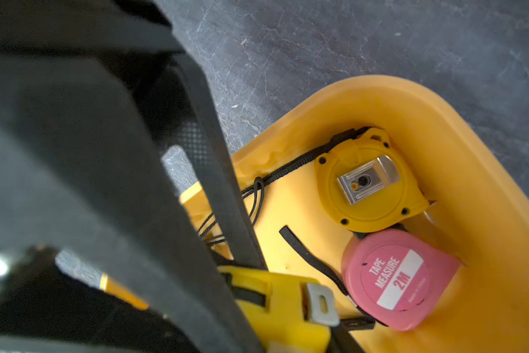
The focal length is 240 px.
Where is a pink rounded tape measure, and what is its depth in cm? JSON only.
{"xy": [398, 273], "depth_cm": 15.7}
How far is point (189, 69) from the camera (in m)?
0.074
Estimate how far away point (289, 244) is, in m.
0.195
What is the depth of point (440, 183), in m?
0.146
